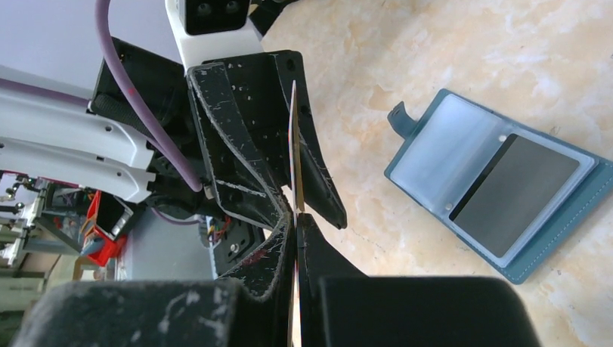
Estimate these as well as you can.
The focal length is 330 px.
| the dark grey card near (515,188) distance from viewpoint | 24.4 cm |
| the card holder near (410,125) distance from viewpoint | 33.4 cm |
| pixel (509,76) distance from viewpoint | 28.1 cm |
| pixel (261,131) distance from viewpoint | 22.0 cm |
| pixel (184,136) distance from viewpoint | 31.8 cm |
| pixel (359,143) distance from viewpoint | 38.6 cm |
